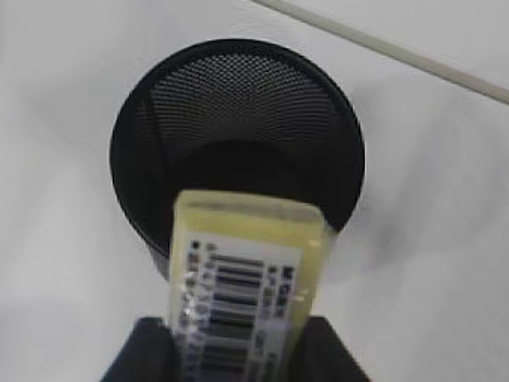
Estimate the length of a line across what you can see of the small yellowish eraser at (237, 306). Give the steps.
Real size ≈ 2.0 cm
Edges: (170, 298), (309, 316)
Apparent size = √((309 − 170)² + (316 − 298)²) = 140 px
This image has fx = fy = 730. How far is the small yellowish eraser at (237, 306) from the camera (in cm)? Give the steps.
Distance from the camera = focal length × real size ÷ apparent size = 730 × 2.0 ÷ 140 = 10.4 cm
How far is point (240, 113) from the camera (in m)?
0.310
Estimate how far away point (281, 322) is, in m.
0.107
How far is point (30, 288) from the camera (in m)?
0.330
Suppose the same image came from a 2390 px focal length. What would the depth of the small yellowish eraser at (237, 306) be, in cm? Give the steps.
Distance from the camera = focal length × real size ÷ apparent size = 2390 × 2.0 ÷ 140 = 34.1 cm
